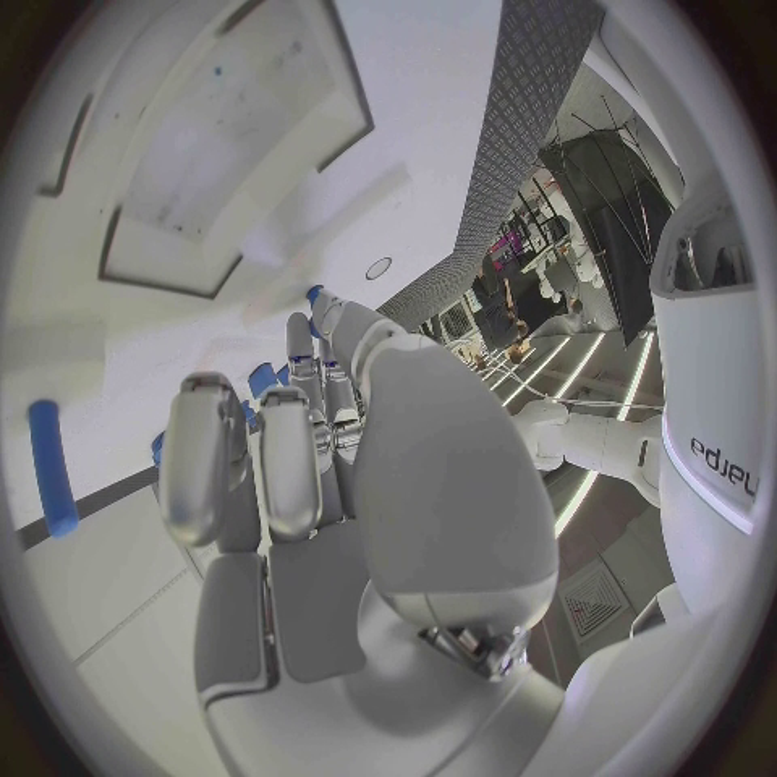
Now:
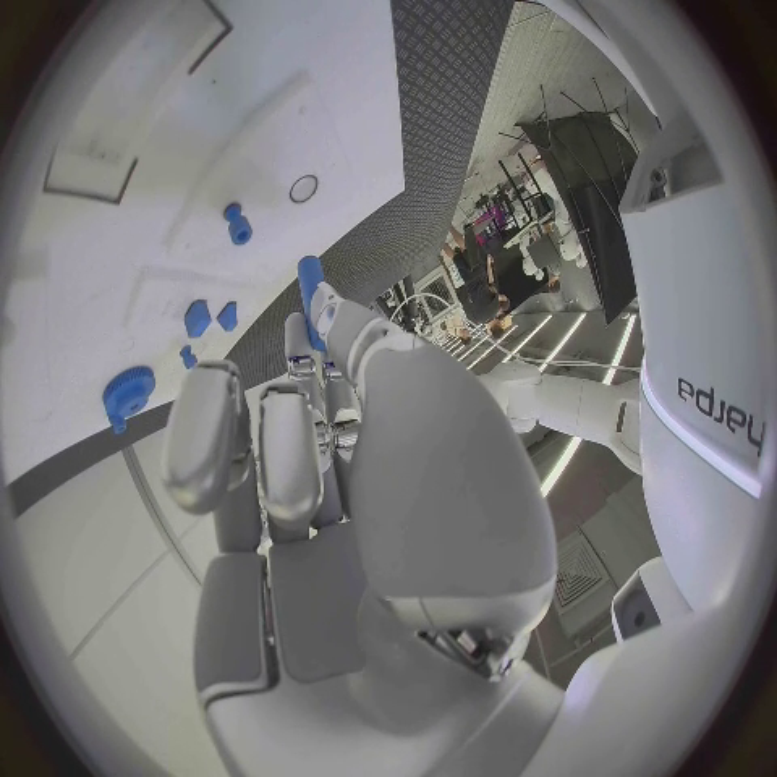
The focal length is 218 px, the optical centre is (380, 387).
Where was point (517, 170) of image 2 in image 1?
[531, 194]
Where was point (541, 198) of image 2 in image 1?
[556, 220]
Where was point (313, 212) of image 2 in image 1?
[379, 284]
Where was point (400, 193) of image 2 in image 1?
[448, 255]
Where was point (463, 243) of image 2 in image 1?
[481, 270]
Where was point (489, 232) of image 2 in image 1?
[506, 257]
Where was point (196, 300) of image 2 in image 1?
[263, 363]
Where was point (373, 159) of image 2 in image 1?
[436, 236]
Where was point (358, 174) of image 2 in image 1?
[422, 249]
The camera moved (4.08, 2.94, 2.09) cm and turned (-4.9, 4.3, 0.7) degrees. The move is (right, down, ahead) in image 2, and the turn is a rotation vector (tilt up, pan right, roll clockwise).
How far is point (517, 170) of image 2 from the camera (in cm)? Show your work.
Same point in image 1: (531, 194)
Lens distortion: too large to triangulate
Estimated depth ~ 189.1 cm
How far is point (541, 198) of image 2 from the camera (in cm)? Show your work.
Same point in image 1: (556, 220)
Lens distortion: too large to triangulate
Estimated depth ~ 179.7 cm
